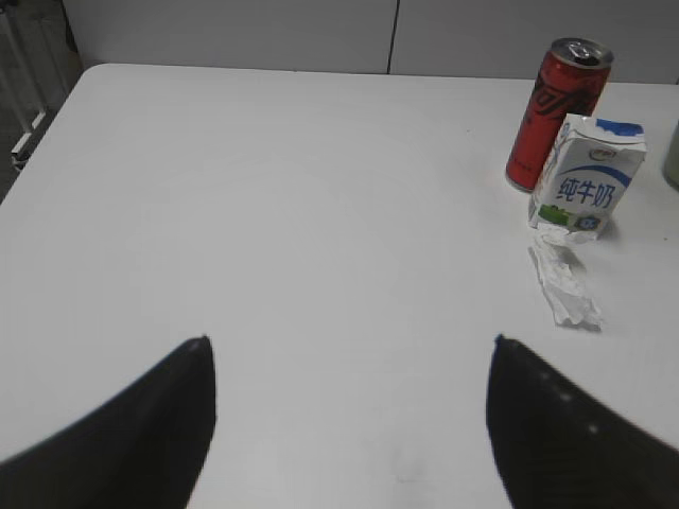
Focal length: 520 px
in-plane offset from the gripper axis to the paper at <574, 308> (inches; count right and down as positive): 7, 5
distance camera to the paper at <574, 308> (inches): 17
